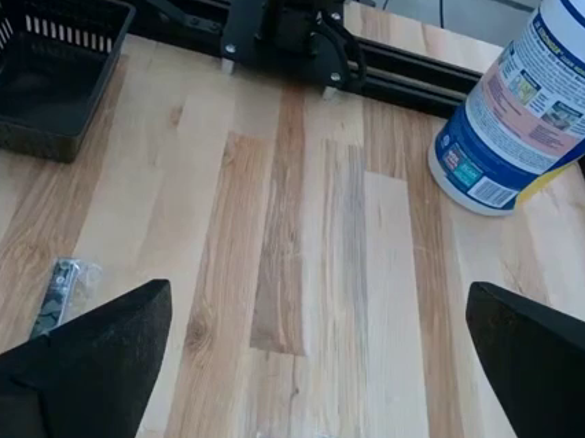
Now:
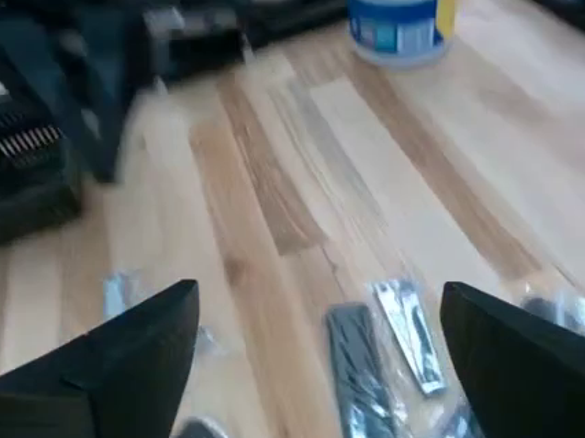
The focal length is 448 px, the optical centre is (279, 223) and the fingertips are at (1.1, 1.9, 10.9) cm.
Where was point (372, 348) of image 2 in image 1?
out of view
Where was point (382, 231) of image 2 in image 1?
[358, 380]
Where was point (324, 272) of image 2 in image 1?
[283, 392]
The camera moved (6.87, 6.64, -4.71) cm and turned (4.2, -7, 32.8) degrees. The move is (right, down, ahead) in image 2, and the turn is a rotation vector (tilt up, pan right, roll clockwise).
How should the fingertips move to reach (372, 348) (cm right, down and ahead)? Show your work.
Same point in image 1: out of view, so can't triangulate
Depth ~ 28.5 cm
Right of the camera = (x - centre x) * depth / focal length = (372 - 279) * 28.5 / 448 = 5.9 cm
Down from the camera = (y - centre y) * depth / focal length = (348 - 223) * 28.5 / 448 = 8.0 cm
From the fingertips = (right, down, depth) - fingertips = (5.9, 8.0, 28.5) - (1.1, 1.9, 10.9) = (4.8, 6.1, 17.6) cm
Would closing now pinch that exact spot? no
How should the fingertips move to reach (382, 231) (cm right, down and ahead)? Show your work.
Same point in image 1: (358, 380)
Lens distortion: small
Without the rotation = (358, 380) rotated by (-4.2, 7, -32.8) degrees = (504, 334)
Shift in x = 504 - 382 = 122 px
Pixels from centre = 504 - 279 = 225 px
Depth = (focal length * move right - pixels from centre * move ahead) / shift = (448 * 6.87 - 225 * (-4.71)) / 122 = (3077.76 - (-1059.75)) / 122 = 4137.51 / 122 = 33.9 cm
Right of the camera = (x - centre x) * depth / focal length = (382 - 279) * 33.9 / 448 = 7.8 cm
Down from the camera = (y - centre y) * depth / focal length = (231 - 223) * 33.9 / 448 = 0.6 cm
From the fingertips = (right, down, depth) - fingertips = (7.8, 0.6, 33.9) - (1.1, 1.9, 10.9) = (6.7, -1.3, 23.0) cm
Would closing now pinch that exact spot? no
